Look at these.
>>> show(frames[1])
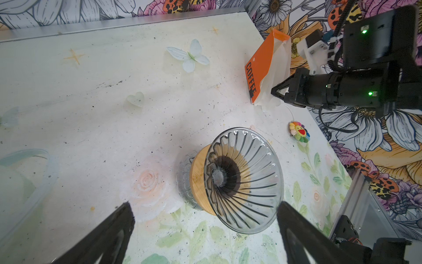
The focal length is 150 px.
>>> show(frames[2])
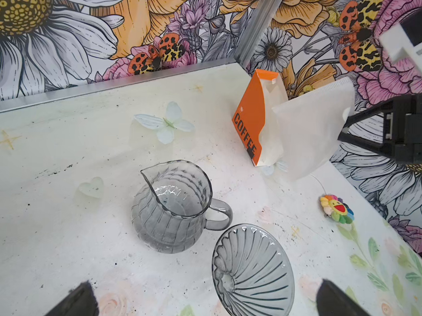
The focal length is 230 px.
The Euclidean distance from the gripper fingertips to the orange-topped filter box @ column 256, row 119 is 393 mm.
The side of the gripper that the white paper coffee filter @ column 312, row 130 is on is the right.
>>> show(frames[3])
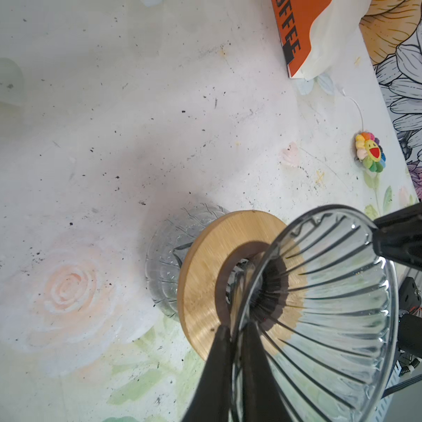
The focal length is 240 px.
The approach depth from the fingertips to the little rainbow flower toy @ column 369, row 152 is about 332 mm.
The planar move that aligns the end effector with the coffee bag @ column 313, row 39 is 96 mm to the right and 124 mm up.
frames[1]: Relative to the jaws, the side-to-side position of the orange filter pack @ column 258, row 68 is 152 mm to the right.
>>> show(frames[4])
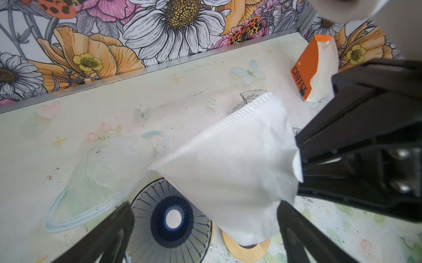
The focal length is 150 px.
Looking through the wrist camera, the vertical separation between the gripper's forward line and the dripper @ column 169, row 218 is 131 mm down.
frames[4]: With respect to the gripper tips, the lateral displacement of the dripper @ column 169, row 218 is 53 mm to the left.
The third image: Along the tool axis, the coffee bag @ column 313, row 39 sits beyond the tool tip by 276 mm.
